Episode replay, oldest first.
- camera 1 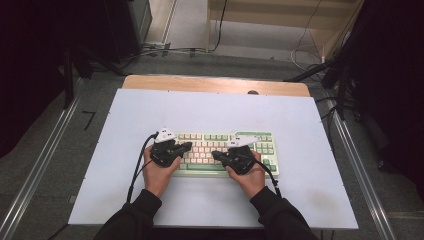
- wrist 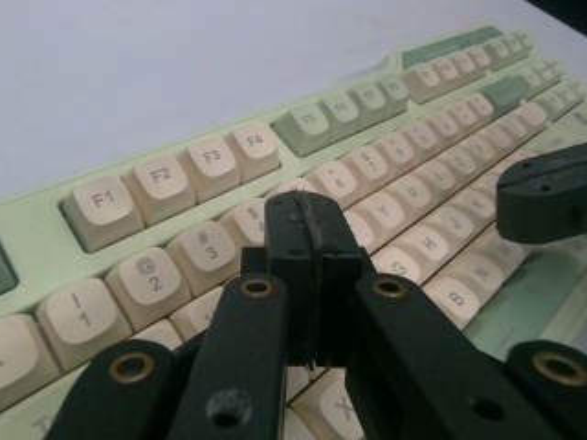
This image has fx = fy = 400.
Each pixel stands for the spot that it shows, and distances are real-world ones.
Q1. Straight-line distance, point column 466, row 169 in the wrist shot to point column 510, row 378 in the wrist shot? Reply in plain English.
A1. It's about 13.7 cm.

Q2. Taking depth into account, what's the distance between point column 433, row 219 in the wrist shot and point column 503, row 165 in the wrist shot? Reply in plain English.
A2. My estimate is 6.3 cm.

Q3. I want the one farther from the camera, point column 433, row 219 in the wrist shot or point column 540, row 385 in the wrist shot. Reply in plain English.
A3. Farther: point column 433, row 219 in the wrist shot

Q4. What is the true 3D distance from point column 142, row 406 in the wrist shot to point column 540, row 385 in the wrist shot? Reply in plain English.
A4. 5.3 cm

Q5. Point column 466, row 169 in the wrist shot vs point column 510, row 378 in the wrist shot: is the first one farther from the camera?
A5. Yes.

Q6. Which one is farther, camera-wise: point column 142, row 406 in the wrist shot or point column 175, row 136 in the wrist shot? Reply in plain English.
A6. Point column 175, row 136 in the wrist shot.

